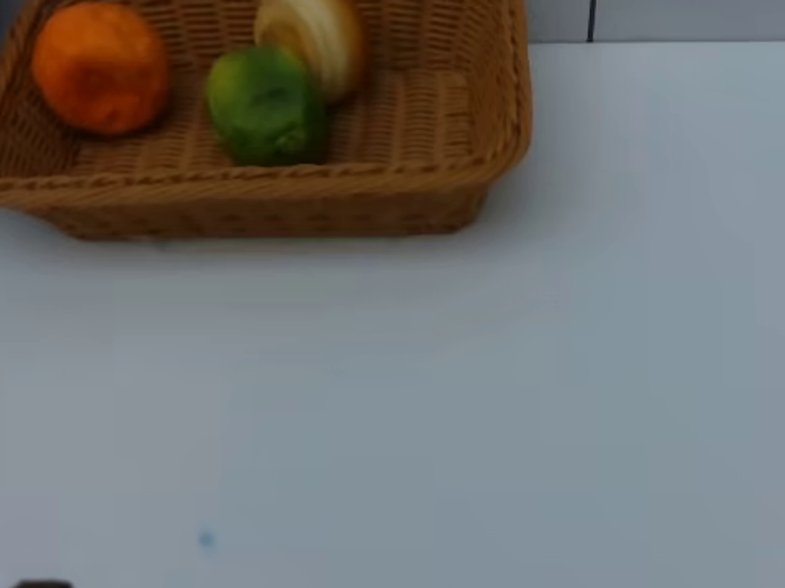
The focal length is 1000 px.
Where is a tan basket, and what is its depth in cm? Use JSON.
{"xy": [436, 126], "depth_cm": 60.7}
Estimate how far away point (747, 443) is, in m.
0.462
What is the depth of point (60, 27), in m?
0.553
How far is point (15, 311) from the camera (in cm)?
54.3
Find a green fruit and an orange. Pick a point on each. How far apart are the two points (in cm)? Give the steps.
Green fruit: pixel (264, 101), depth: about 53.4 cm
Orange: pixel (102, 67), depth: about 55.6 cm
Gap across the image: about 9.5 cm
Depth gap = 55.6 - 53.4 = 2.2 cm
Straight-line distance = sqrt(gap across the image^2 + depth gap^2) = sqrt(9.5^2 + 2.2^2) = 9.8 cm
